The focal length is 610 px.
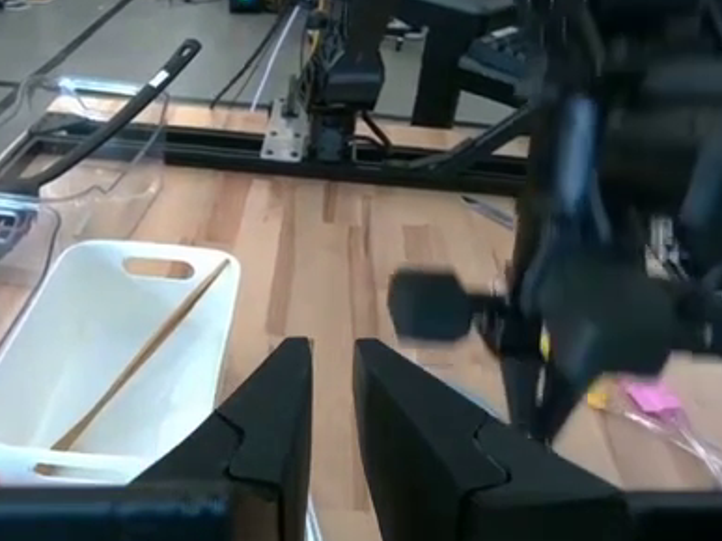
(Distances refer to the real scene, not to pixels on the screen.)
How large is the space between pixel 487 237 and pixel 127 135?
443 mm

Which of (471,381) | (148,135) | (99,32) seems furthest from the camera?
(99,32)

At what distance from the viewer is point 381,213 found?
0.695 m

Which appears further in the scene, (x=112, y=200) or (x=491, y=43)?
(x=491, y=43)

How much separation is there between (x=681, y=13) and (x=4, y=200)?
0.455m

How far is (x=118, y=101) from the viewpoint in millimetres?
736

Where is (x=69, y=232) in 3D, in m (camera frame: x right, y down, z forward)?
(-0.298, -0.039, 0.583)

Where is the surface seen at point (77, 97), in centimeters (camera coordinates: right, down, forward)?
(-37.9, -23.1, 75.9)

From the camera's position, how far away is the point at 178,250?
462 mm

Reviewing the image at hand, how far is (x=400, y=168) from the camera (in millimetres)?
743

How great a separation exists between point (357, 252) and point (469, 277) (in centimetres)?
11.4

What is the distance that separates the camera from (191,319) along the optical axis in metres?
0.443

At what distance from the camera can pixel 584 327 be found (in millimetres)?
290

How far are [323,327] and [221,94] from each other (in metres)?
2.797

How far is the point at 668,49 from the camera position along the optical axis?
281 mm

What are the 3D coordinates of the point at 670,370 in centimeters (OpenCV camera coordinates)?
(25.9, 8.4, 55.1)

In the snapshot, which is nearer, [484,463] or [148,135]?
[484,463]

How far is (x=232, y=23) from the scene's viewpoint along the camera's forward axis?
394.3cm

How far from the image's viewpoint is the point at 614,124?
282mm

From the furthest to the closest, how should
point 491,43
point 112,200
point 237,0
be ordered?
point 237,0
point 491,43
point 112,200

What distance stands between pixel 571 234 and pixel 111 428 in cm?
32.2

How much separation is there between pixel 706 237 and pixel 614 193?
0.051 m

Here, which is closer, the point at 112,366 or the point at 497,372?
the point at 112,366
